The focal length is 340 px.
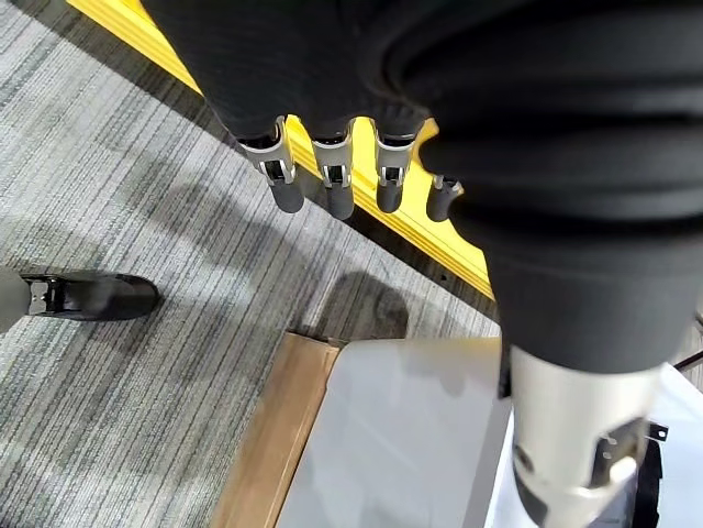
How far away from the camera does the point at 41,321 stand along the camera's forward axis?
0.442 meters

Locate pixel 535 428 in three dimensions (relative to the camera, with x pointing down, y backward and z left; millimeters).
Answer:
(31, -75, -38)

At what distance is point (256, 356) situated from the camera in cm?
56.1

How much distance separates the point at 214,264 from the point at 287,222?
5.52 inches

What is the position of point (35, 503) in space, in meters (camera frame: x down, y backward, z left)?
(0.278, -0.428, 0.412)

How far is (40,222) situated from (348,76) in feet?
1.837

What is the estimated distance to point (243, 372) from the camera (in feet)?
1.806

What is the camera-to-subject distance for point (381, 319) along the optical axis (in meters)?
0.695

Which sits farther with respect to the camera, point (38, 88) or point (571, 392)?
point (38, 88)

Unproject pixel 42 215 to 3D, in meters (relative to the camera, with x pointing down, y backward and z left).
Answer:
(-0.091, -0.448, 0.417)

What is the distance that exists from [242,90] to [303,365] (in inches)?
16.48

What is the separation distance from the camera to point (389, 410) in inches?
11.72

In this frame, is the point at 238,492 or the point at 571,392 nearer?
the point at 571,392

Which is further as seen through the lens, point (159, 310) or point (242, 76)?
point (159, 310)

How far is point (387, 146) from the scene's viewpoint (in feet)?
0.485

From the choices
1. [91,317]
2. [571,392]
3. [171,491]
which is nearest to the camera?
[571,392]

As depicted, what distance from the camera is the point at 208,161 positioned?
54.1 centimetres

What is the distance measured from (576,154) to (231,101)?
7.9cm

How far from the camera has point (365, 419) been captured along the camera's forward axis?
1.054 feet

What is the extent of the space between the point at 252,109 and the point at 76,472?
1.901ft

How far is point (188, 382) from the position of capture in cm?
51.3

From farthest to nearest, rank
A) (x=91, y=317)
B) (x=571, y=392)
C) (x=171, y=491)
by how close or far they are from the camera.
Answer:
(x=171, y=491) > (x=91, y=317) > (x=571, y=392)

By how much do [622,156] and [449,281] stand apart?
2.585ft
